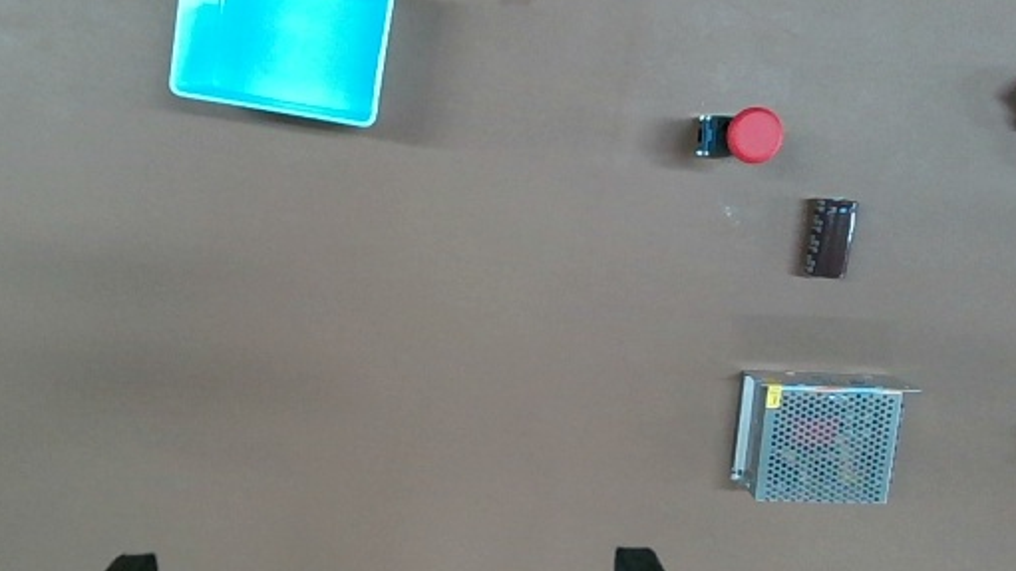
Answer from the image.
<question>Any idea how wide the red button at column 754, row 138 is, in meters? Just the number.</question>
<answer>0.040</answer>
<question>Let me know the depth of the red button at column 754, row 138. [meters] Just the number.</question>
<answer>0.529</answer>
